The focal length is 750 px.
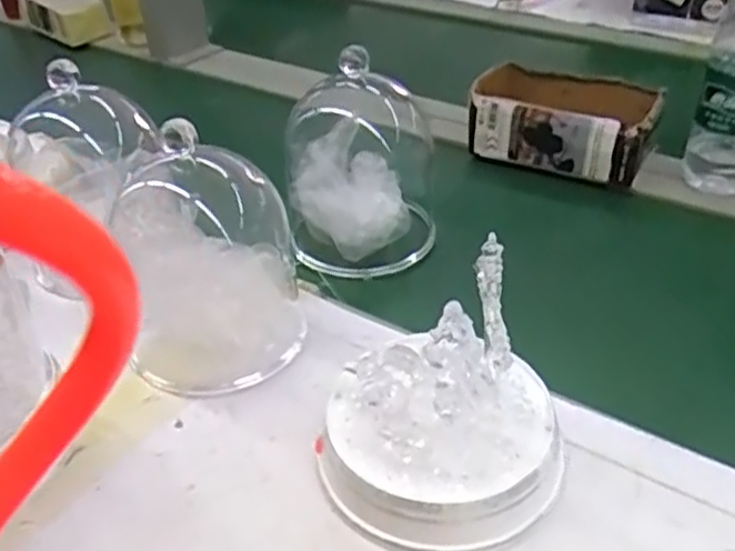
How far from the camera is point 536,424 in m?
0.446

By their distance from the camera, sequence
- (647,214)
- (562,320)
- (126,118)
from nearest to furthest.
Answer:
(126,118) < (647,214) < (562,320)

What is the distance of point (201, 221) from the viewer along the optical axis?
1.652ft

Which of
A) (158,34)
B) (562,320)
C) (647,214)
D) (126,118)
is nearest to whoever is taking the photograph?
(126,118)

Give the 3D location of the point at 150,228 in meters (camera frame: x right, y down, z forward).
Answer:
(-0.145, -0.031, 0.503)

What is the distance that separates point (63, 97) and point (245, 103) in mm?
390

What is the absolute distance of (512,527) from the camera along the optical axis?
1.384 ft

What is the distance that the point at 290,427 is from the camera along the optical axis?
49.8 cm

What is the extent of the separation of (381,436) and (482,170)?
42.9cm

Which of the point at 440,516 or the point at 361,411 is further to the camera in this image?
the point at 361,411

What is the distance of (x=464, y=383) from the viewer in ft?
1.341

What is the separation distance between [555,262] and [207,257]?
413 mm

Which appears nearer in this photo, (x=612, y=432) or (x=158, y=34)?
(x=612, y=432)

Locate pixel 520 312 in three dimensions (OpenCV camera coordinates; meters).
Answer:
(0.167, 0.041, 0.824)

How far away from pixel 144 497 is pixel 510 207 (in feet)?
1.502

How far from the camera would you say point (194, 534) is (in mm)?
438

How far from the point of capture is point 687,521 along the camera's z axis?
0.431 meters

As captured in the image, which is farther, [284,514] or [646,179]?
[646,179]

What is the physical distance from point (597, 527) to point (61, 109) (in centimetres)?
48.0

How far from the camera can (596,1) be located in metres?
1.181

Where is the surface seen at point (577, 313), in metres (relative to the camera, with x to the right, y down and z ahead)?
(0.224, 0.041, 0.802)

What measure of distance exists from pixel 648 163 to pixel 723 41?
0.137 m

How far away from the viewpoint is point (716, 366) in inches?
29.62
